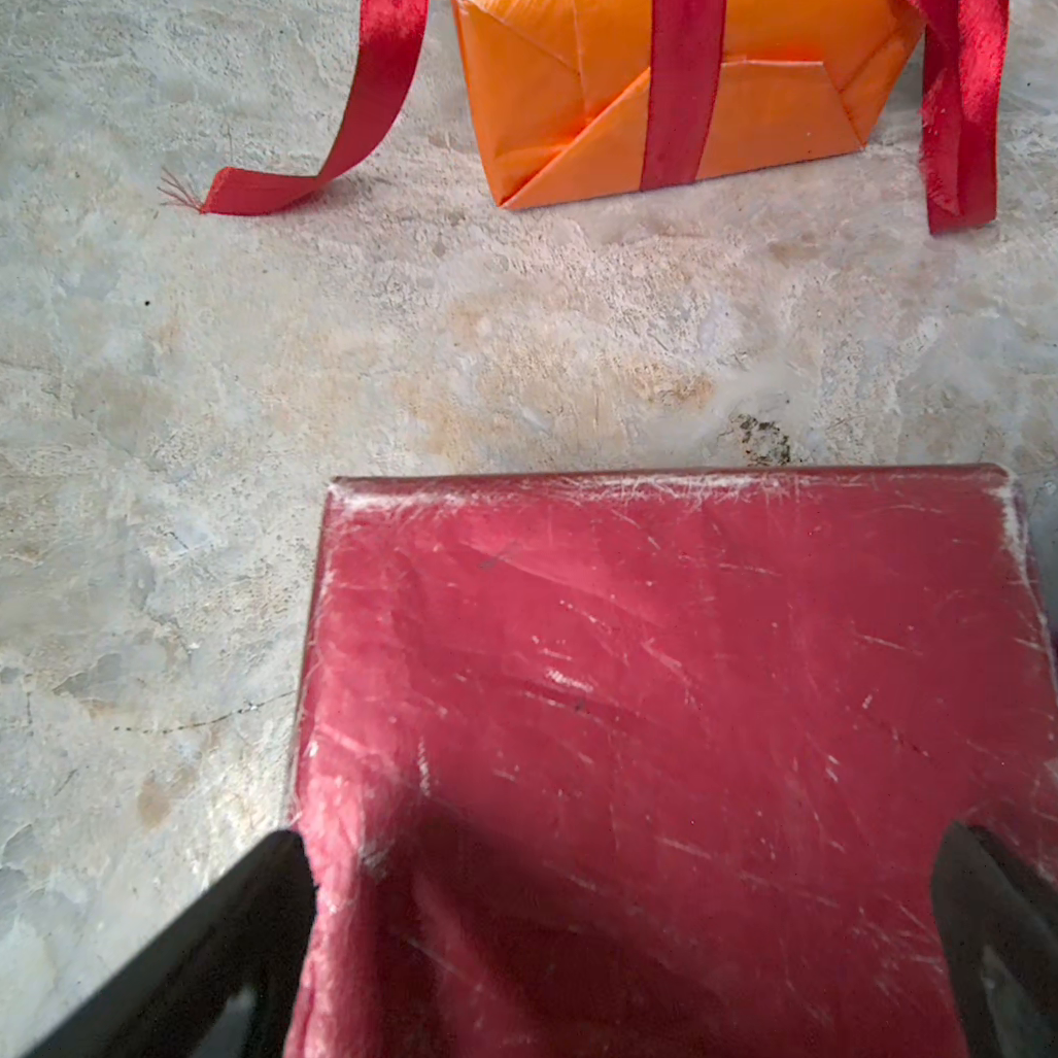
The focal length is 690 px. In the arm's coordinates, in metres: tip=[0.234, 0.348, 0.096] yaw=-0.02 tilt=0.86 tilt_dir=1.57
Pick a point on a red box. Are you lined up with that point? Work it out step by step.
Red box: at (670, 633)
Going straight down, the gripper lands at: (613, 858)
Error right in the picture ≈ 0.010 m
Error up in the picture ≈ 0.033 m
Picture right, in the arm's axes = (cos(yaw), sin(yaw)) = (cos(-0.02), sin(-0.02)) = (1.000, -0.020)
Picture up, in the arm's axes = (-sin(yaw), cos(yaw)) = (0.020, 1.000)
Move = error right × picture right + error up × picture up = 0.010 × (1.000, -0.020) + 0.033 × (0.020, 1.000) = (0.011, 0.033) m
Target = tip + move = (0.234, 0.348) + (0.011, 0.033) = (0.245, 0.381) m
Distance to move = √(0.011² + 0.033²) = 0.035 m
Lined up (within 0.02 m)? 0.035 ≥ 0.02, so no
